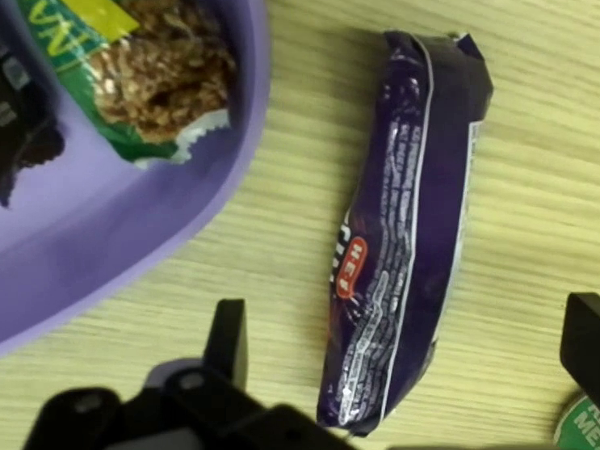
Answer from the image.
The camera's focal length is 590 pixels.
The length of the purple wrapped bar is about 12.6 cm.
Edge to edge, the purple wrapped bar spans 3.6 cm.
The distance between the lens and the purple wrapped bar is 16.4 cm.
